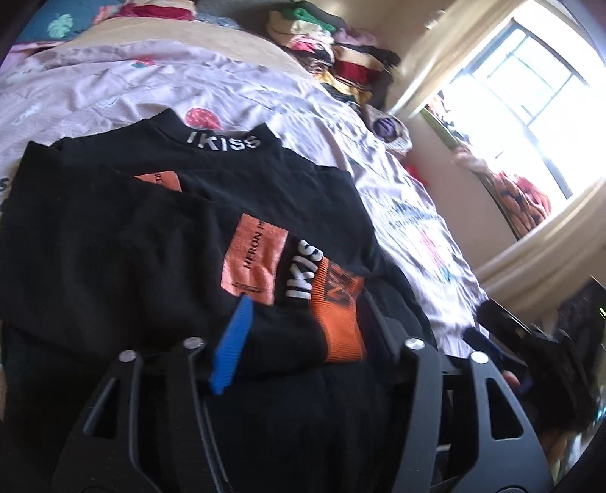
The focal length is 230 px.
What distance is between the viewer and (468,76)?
1.24 metres

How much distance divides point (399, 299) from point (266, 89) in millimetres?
473

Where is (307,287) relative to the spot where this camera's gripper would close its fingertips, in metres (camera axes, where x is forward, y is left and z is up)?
(0.042, -0.004, 0.001)

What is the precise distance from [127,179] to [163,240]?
2.41 inches

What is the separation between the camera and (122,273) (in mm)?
102

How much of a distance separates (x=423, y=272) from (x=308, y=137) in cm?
28.2

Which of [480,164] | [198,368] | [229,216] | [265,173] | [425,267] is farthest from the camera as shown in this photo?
[480,164]

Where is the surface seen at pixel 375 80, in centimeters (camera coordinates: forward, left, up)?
(138.9, -55.3, 122.1)

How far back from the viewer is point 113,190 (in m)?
0.12

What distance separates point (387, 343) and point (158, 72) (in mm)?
474

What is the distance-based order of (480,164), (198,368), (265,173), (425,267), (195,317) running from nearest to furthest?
(198,368)
(195,317)
(265,173)
(425,267)
(480,164)

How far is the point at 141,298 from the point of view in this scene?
104mm

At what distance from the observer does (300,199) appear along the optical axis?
9.50 inches

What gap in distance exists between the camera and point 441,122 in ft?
4.56

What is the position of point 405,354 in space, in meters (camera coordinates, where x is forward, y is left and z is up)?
(0.067, -0.035, -0.038)

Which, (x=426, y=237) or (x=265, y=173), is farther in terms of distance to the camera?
(x=426, y=237)

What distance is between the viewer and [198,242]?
142 millimetres

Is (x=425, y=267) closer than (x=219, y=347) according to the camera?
No

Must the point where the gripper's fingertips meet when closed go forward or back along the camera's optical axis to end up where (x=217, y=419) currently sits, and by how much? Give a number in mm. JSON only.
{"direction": "back", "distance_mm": 32}

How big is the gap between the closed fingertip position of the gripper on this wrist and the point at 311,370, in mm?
59

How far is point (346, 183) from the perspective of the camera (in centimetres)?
29.8

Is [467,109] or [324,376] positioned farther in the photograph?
[467,109]

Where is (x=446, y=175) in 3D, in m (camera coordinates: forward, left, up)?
(1.338, -0.990, 0.459)

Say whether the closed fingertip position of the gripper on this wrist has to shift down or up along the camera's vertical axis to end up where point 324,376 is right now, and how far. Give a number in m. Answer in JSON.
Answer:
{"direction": "down", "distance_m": 0.062}

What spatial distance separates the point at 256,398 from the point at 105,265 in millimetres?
119

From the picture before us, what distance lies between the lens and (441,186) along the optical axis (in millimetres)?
1374

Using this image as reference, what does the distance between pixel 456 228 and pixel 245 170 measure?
5.118 feet
